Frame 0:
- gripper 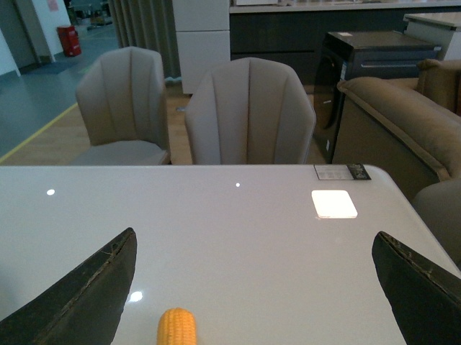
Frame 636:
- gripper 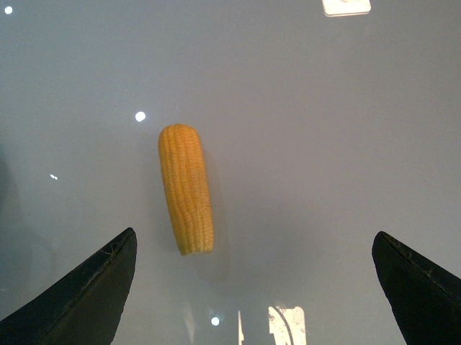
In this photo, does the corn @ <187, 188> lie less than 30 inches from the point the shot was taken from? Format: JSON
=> {"estimate": true}
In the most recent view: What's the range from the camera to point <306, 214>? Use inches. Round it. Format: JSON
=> {"estimate_in": 14}
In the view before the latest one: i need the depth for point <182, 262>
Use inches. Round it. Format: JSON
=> {"estimate_in": 21}
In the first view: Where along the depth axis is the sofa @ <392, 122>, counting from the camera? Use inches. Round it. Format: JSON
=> {"estimate_in": 49}
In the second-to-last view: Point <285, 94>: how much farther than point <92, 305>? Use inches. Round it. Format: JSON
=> {"estimate_in": 36}
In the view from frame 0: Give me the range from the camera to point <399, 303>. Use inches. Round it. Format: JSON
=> {"estimate_in": 3}
